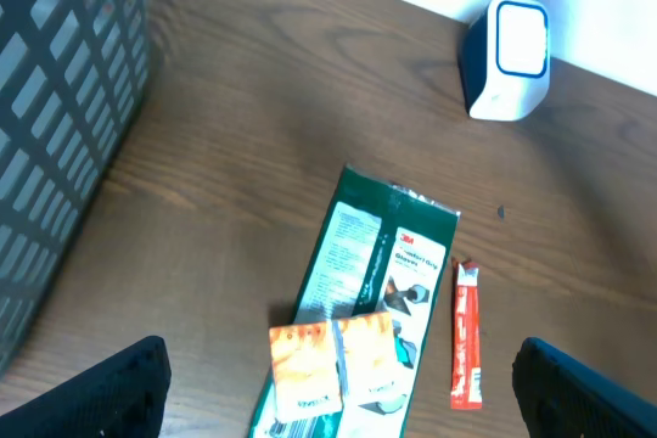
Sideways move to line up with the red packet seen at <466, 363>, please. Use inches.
That's 5.1 in to the right.
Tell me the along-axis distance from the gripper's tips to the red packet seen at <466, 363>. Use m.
Still 0.225 m.
